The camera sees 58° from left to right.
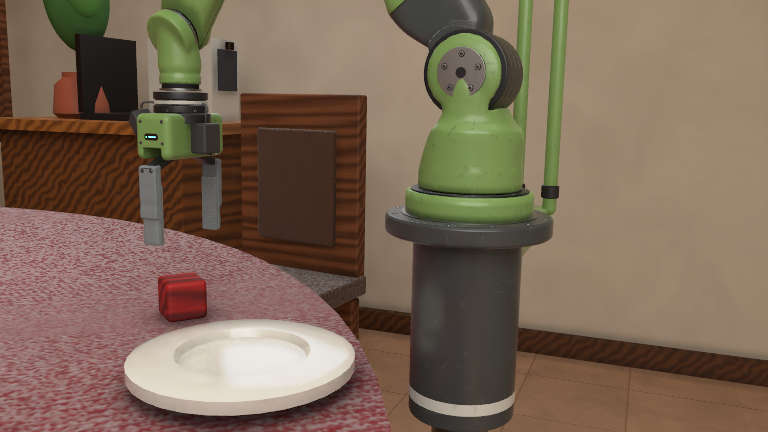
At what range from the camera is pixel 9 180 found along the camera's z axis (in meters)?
2.688

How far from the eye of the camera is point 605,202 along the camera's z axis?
9.262 feet

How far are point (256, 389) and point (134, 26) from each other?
3336 mm

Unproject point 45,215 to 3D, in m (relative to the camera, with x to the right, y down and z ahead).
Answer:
(-0.771, -0.001, 1.578)

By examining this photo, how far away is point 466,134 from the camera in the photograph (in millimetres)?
645

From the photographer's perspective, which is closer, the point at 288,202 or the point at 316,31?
the point at 288,202

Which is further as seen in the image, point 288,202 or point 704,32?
point 704,32

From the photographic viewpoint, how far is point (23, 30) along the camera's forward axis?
377.7 centimetres

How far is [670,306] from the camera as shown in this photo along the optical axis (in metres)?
2.792

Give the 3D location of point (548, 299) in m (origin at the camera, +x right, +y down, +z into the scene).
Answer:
(0.703, 0.357, 2.964)

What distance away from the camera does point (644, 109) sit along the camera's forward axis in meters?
2.720

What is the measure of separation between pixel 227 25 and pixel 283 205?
57.69 inches

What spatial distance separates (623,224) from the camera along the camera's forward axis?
2.810m

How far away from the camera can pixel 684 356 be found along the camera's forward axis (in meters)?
2.753

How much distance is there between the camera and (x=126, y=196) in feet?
8.191

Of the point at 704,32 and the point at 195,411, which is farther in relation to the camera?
the point at 704,32

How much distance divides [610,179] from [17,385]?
8.236 feet

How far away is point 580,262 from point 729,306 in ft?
1.917

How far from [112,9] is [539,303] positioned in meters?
2.572

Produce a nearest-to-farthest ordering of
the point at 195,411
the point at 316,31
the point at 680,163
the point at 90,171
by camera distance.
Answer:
the point at 195,411 → the point at 90,171 → the point at 680,163 → the point at 316,31

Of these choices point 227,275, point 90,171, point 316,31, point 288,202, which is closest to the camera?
point 227,275

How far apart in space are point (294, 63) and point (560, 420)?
6.374 ft

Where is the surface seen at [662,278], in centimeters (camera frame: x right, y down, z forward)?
(112.0, 25.1, 278.7)
